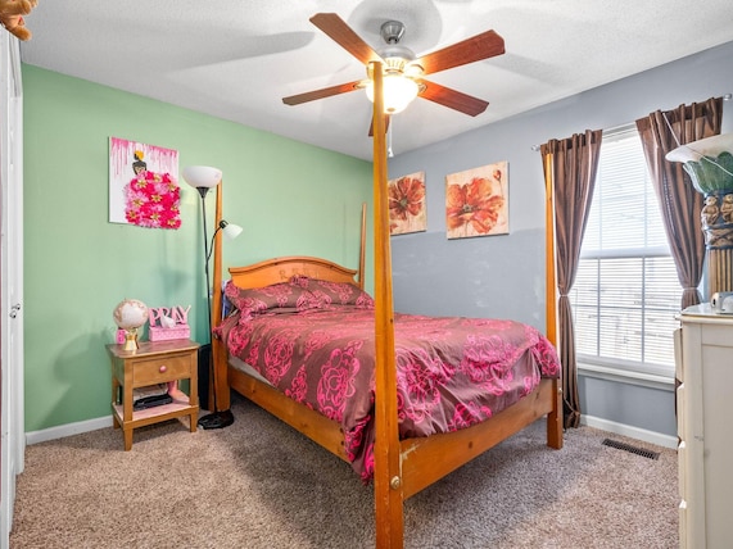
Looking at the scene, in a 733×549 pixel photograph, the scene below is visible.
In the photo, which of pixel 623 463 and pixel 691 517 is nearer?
pixel 691 517

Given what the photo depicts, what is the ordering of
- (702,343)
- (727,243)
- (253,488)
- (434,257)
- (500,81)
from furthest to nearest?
1. (434,257)
2. (500,81)
3. (253,488)
4. (727,243)
5. (702,343)

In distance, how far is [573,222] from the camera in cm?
275

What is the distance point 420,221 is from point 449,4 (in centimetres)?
225

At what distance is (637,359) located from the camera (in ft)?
8.50

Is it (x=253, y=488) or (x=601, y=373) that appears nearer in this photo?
(x=253, y=488)

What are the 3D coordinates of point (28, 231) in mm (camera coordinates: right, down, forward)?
(-2182, -278, 2303)

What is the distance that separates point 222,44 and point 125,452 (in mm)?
2533

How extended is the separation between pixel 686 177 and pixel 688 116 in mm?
387

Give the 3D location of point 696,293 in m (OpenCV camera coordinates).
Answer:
(1.99, 0.11, 2.28)

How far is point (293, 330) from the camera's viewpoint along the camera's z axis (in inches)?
85.7

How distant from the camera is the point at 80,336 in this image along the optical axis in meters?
2.49

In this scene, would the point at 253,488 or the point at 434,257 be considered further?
the point at 434,257

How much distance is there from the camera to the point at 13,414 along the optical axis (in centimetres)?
176

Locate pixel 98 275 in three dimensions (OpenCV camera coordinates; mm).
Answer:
(-1919, 4, 2563)

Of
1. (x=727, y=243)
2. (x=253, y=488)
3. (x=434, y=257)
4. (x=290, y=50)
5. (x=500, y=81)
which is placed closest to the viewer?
(x=727, y=243)

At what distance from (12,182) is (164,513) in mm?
1799

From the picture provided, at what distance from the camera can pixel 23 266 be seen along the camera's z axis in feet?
7.45

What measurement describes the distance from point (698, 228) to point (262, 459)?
292cm

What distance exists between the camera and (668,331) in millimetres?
2452

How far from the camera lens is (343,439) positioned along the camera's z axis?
1628mm

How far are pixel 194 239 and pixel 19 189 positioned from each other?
113cm

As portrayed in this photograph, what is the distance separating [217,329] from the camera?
9.27 ft
